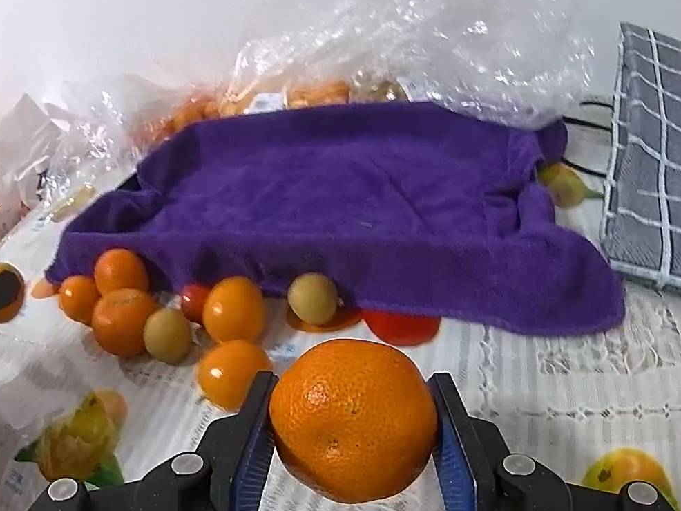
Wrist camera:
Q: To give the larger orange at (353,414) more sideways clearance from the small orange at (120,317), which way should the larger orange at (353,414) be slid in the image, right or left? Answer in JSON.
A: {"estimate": "right"}
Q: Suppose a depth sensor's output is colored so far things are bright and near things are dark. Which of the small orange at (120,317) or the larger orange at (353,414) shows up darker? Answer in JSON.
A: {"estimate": "the larger orange"}
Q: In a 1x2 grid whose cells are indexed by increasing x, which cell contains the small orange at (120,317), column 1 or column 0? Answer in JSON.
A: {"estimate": "column 0"}
